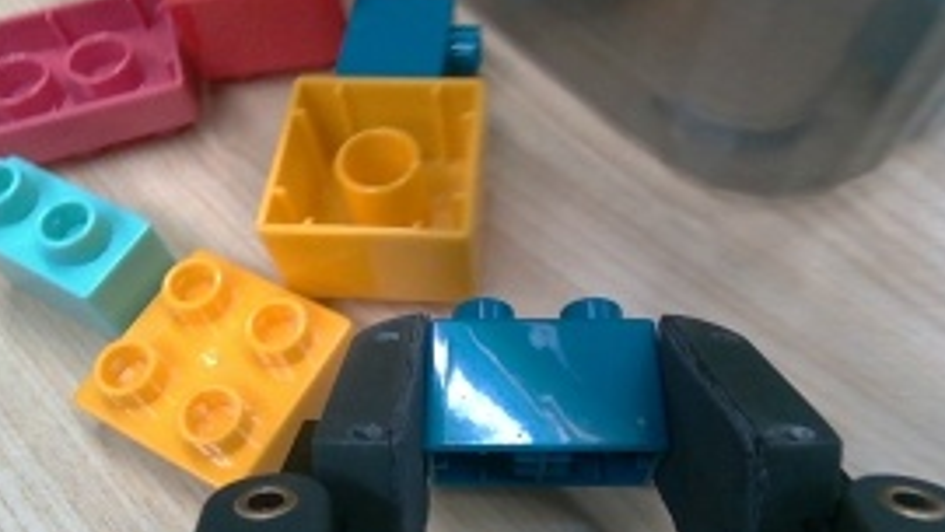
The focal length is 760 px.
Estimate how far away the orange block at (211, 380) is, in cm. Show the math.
True span ≈ 3.0 cm
Opposite edges: (166, 455), (269, 284)
Apparent span = √((269 − 166)² + (455 − 284)²) = 200 px
Depth = focal length × true span / apparent span = 760 × 3.0 / 200 = 11.4 cm
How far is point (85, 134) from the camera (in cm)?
14.1
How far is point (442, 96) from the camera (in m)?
0.12
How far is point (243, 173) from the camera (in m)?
0.14
